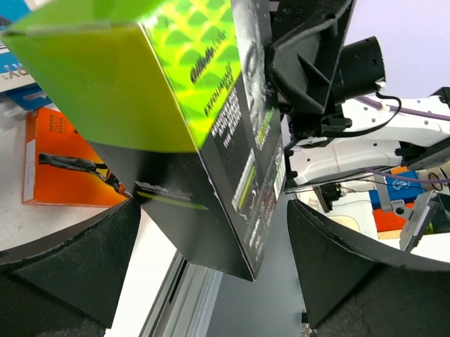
**Question:** Suppose the picture were reflected as in a mirror. Where would the gripper sit relative to the orange pack at [66, 173], left or right?
**Answer:** left

**Question:** When listing objects in order starting from the image's right edge, does the orange pack at [66, 173] come after or before the gripper?
**Answer:** after

